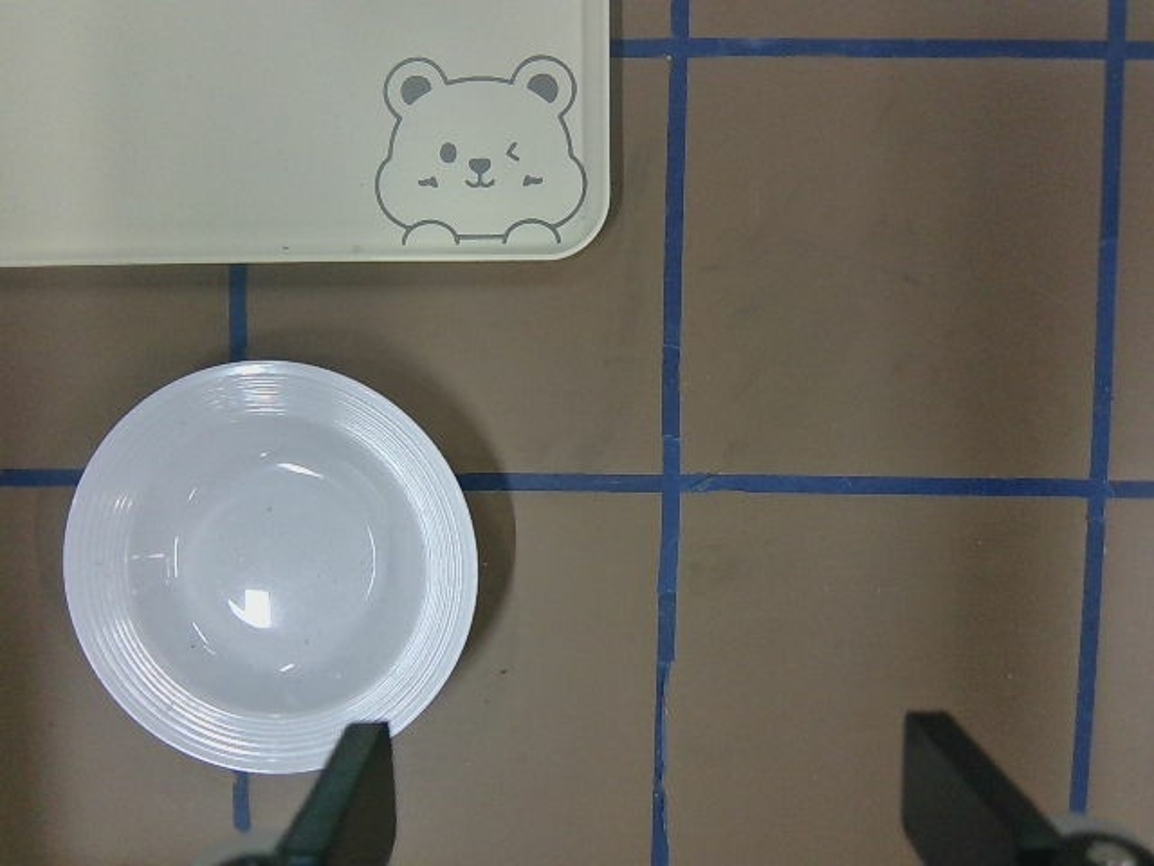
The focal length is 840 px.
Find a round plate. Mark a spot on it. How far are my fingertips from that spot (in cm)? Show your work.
Where the fingertips would meet: pixel (642, 735), depth: about 16.0 cm
Round plate: pixel (271, 549), depth: about 47.2 cm
Ahead = object depth - fingertip depth = 47.2 - 16.0 = 31.2 cm
Right of the fingertips: about -18.6 cm
Down from the fingertips: about 0.8 cm
Distance = sqrt(ahead^2 + right^2 + down^2) = sqrt(31.2^2 + (-18.6)^2 + 0.8^2) = 36.3 cm
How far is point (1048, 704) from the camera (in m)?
0.47
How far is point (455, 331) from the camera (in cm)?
46.8
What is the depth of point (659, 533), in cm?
47.3
